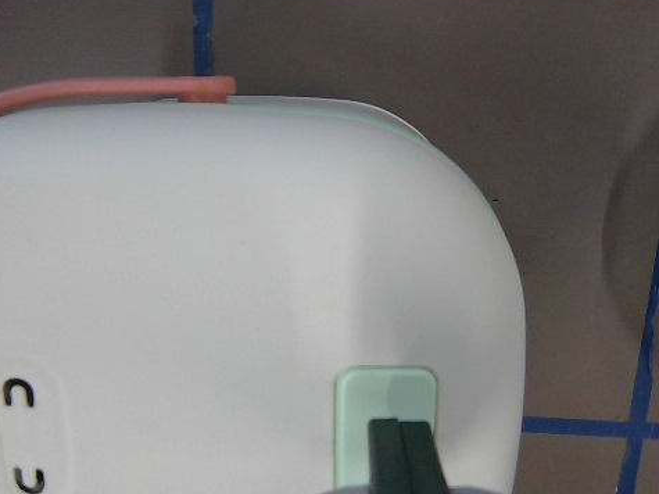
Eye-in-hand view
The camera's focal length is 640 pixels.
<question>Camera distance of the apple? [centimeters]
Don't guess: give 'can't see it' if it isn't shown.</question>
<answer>can't see it</answer>
